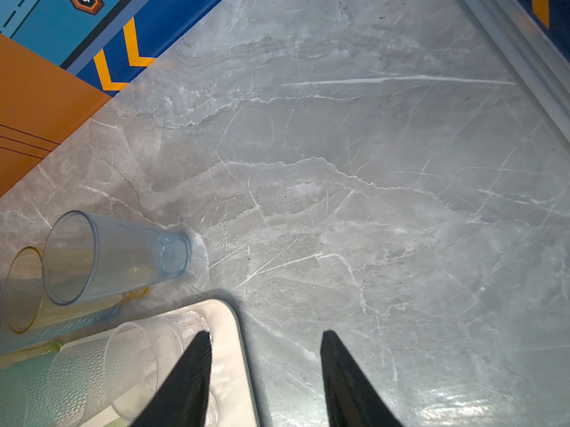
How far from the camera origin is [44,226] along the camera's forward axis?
1.619ft

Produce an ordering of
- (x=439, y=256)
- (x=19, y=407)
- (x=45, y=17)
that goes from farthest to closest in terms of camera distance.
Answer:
(x=45, y=17) → (x=19, y=407) → (x=439, y=256)

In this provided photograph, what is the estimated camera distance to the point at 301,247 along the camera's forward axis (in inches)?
11.01

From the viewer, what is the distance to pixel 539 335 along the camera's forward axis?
203mm

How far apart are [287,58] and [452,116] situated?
0.205 metres

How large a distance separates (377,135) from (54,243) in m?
0.354

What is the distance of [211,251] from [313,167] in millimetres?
172

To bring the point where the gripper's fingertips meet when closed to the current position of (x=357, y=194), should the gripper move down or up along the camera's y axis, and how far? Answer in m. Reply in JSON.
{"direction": "up", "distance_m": 0.068}

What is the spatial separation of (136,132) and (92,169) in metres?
0.133

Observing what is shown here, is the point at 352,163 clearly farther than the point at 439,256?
Yes

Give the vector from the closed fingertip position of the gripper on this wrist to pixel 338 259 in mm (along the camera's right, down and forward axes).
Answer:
(64, -2, 168)

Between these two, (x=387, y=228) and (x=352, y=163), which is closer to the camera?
(x=387, y=228)

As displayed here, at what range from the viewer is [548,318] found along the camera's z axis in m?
0.202

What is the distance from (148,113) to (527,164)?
0.505 m

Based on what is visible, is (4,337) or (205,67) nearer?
(4,337)

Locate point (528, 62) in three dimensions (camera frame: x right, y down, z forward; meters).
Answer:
(0.217, -0.127, 0.226)

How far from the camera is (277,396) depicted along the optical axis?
0.269 m

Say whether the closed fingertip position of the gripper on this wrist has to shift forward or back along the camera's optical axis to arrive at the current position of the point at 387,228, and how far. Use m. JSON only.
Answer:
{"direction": "forward", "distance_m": 0.154}

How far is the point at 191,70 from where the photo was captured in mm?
382

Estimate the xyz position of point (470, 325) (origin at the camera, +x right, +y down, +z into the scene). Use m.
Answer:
(0.157, 0.089, 0.218)

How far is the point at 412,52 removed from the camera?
260 mm

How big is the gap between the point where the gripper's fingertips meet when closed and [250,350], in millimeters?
221

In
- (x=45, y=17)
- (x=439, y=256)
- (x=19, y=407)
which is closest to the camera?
(x=439, y=256)

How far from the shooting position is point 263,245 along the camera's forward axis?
29.7 cm

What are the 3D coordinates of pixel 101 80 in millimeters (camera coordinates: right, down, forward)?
(-367, -249, 450)

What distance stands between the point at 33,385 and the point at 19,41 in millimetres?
471

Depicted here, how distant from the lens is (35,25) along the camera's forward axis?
0.339 meters
